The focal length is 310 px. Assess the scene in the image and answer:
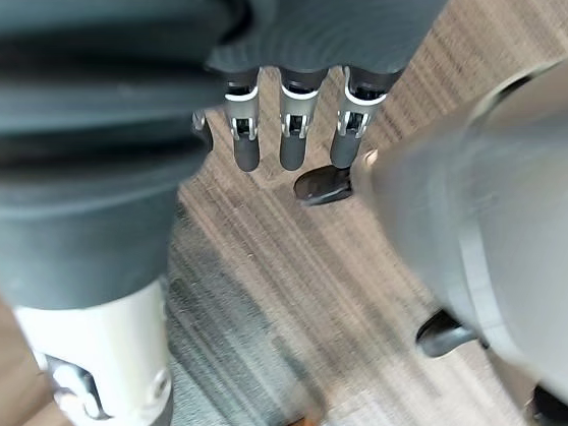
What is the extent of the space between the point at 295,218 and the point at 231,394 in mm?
380

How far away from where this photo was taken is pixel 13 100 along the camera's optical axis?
0.040 metres

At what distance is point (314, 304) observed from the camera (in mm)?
579

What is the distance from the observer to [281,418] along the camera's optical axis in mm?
589

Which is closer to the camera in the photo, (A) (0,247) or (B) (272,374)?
(A) (0,247)

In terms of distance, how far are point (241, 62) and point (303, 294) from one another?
54.1 centimetres

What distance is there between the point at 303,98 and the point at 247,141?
38 mm

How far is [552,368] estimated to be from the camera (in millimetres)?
128

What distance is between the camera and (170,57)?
0.168 ft

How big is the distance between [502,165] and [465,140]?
0.027 m

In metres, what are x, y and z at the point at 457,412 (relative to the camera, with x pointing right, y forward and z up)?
(0.340, 0.586, -0.391)

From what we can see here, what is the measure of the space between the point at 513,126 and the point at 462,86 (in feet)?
1.624

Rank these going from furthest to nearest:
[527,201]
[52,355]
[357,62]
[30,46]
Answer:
1. [527,201]
2. [357,62]
3. [52,355]
4. [30,46]

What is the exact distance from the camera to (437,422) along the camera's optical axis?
586 millimetres

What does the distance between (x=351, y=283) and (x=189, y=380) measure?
0.380 metres

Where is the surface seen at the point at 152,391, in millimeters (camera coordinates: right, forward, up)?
(-33, 72, -45)

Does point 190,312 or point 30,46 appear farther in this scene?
point 190,312

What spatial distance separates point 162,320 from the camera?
0.241 ft

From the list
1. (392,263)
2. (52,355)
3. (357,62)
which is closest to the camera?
(52,355)

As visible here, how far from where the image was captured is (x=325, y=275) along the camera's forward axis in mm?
575

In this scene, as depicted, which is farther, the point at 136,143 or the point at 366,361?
the point at 366,361

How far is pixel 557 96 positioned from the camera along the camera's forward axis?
0.397 feet

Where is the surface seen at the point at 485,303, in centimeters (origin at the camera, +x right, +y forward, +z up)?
(9.8, 15.2, -4.5)
